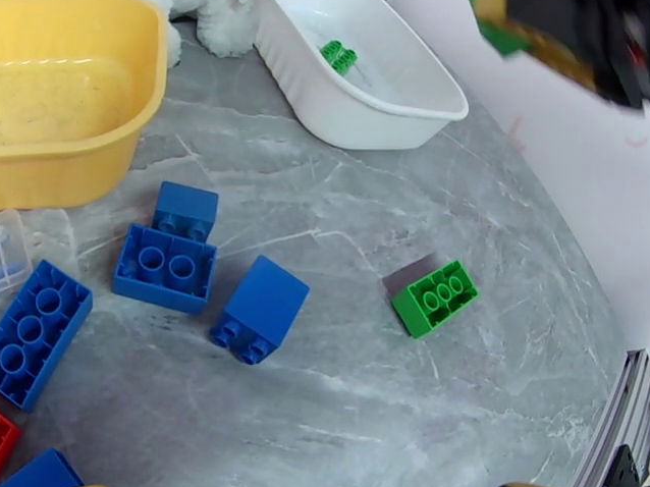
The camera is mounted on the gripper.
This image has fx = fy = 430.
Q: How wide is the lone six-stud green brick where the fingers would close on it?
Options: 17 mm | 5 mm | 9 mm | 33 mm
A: 33 mm
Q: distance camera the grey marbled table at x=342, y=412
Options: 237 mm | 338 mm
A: 237 mm
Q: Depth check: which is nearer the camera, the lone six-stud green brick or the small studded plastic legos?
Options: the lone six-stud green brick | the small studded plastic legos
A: the small studded plastic legos
